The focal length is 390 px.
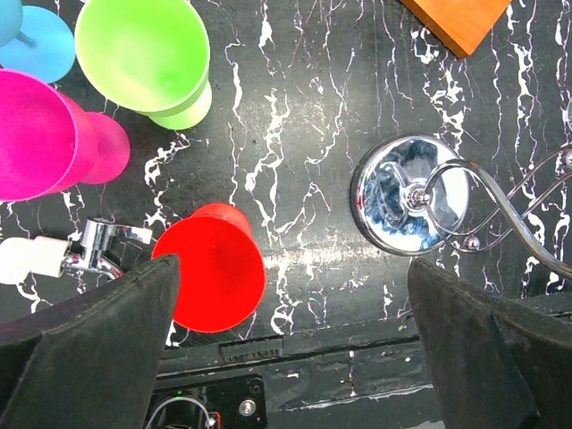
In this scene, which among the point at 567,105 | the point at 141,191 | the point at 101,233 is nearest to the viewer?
the point at 101,233

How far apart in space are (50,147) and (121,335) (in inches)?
10.85

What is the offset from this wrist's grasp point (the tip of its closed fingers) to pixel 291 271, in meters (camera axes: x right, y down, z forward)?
(0.005, 0.048, 0.308)

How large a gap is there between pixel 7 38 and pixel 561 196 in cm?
62.2

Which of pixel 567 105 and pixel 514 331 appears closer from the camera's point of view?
pixel 514 331

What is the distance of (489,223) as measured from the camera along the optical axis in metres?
0.488

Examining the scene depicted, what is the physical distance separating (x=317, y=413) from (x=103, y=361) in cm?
44.9

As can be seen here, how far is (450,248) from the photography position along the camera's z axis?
484 millimetres

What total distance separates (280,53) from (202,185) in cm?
16.9

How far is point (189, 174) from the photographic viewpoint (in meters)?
0.428

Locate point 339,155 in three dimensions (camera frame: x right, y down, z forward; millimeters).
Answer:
(62, -69, 449)

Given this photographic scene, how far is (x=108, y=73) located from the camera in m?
0.258

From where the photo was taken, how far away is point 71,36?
395 mm

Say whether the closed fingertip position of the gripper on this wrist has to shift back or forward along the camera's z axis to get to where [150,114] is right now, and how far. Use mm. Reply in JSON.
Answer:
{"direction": "forward", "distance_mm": 126}

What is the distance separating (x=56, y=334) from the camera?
0.076 m

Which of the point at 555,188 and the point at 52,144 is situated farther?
the point at 555,188

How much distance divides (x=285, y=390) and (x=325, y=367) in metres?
0.056

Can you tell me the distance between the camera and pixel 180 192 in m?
0.429

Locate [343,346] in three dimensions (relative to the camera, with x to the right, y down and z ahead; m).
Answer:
(0.073, 0.165, 0.481)

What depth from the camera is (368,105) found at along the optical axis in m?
0.448

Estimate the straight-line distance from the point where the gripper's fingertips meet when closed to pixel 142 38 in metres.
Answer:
0.208

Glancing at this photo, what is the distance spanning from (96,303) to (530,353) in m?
0.097

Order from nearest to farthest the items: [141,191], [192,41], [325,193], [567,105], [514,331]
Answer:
[514,331], [192,41], [141,191], [325,193], [567,105]

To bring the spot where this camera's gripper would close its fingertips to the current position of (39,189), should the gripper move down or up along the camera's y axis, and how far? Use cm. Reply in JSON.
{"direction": "up", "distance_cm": 3.8}

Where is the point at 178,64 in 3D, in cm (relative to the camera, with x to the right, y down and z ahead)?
(-7.4, -10.4, 27.0)

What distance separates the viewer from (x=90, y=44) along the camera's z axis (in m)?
0.251

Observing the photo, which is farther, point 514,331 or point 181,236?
point 181,236
